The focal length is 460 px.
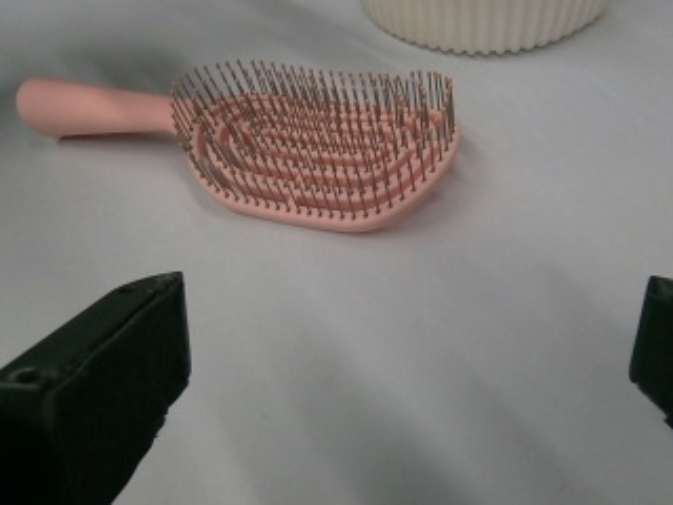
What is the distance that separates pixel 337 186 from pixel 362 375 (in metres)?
0.074

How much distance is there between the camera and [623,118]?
0.184 metres

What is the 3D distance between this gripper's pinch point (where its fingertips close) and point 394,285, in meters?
0.049

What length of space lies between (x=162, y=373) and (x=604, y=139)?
184 millimetres

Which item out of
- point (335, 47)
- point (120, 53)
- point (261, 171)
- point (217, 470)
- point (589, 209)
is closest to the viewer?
point (217, 470)

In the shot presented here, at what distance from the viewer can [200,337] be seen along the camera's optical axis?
165 mm

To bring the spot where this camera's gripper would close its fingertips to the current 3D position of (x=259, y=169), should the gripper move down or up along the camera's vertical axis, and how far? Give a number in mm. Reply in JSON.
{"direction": "up", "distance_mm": 42}

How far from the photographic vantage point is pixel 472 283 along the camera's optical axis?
0.154 meters

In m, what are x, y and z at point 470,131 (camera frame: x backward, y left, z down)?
(-0.198, -0.059, -0.053)

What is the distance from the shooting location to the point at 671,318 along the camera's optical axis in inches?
2.72

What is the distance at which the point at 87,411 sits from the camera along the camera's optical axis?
0.063 meters

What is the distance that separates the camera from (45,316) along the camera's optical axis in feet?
0.612

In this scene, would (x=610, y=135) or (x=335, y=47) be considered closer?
(x=610, y=135)

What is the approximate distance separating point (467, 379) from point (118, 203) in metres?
0.174

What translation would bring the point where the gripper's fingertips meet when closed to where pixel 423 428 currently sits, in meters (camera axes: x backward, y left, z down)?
(-0.018, -0.010, 0.044)

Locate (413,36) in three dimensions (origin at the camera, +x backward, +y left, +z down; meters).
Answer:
(-0.241, -0.041, -0.115)

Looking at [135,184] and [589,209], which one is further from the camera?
[135,184]

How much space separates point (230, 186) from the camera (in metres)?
0.194

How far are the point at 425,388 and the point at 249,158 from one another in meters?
0.120

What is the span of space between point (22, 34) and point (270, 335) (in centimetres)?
35.5

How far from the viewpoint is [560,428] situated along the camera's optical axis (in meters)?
0.122

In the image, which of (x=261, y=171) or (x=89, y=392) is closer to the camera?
(x=89, y=392)

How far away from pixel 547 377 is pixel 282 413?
0.263 feet

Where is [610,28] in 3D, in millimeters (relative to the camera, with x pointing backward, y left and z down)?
(-221, -138, -113)

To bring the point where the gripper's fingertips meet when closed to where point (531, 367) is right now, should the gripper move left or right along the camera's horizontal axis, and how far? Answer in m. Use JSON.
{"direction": "right", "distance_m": 0.043}

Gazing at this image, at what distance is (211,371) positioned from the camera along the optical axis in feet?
0.512

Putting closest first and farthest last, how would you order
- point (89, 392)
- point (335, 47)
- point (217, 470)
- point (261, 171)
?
point (89, 392)
point (217, 470)
point (261, 171)
point (335, 47)
